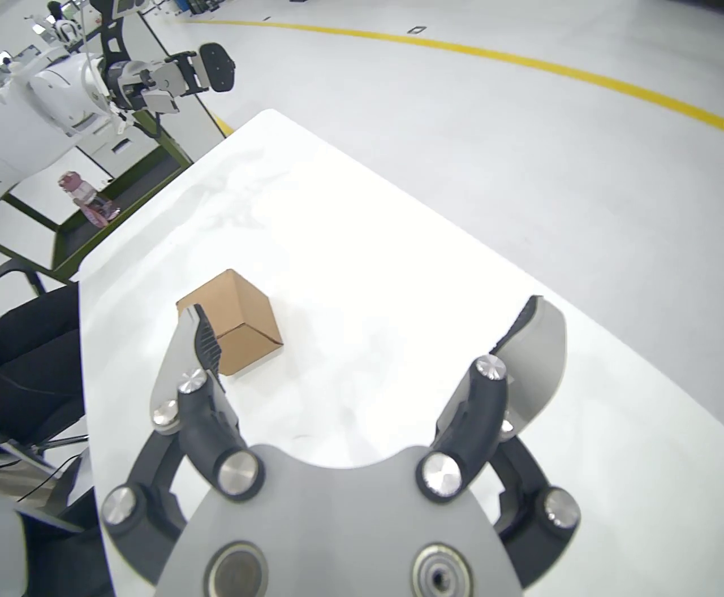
- proximity winner the table located at (396,255) vs the carton located at (237,319): carton
- lens-to-spot at pixel (210,23) distance (metres): 2.77
- camera-nearest of the spot at pixel (328,164) and the spot at pixel (243,56): spot at pixel (328,164)
- depth order the spot at pixel (398,361) vs the spot at pixel (564,45) - farther: spot at pixel (564,45)
- depth diff the spot at pixel (422,17) - the spot at pixel (439,99) (metres): 0.59
- est. distance the table located at (396,255) to the carton located at (237,319) (metres): 0.20
- true distance the spot at pixel (398,361) to the spot at pixel (328,164) (metres): 0.36
